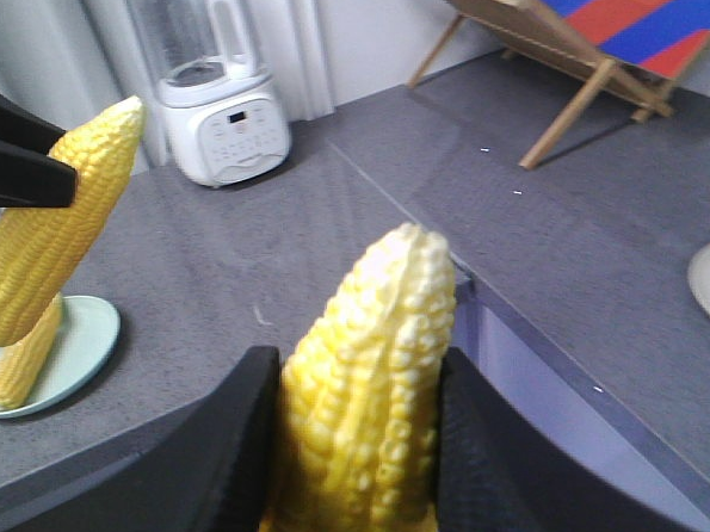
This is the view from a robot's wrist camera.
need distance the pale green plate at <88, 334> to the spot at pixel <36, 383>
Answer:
0.077 metres
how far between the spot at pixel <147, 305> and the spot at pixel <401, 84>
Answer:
0.777 metres
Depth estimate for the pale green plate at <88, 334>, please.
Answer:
0.717 metres
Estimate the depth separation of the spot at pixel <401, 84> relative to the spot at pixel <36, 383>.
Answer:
0.612 metres
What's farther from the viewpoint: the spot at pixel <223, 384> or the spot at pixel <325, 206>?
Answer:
the spot at pixel <325, 206>
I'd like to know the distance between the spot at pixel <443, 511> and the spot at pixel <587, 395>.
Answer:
0.550 metres
